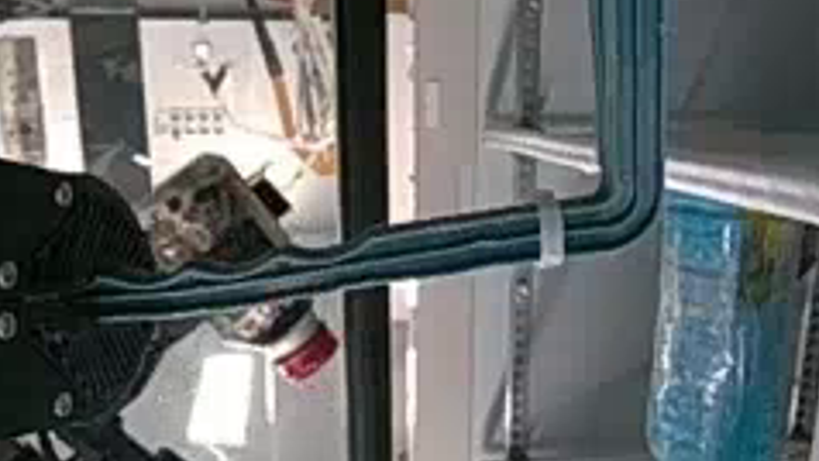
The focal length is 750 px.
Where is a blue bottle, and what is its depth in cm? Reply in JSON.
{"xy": [724, 359], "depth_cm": 36.8}
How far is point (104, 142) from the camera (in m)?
0.59
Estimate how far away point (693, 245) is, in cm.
36.4
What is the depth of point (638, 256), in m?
0.64
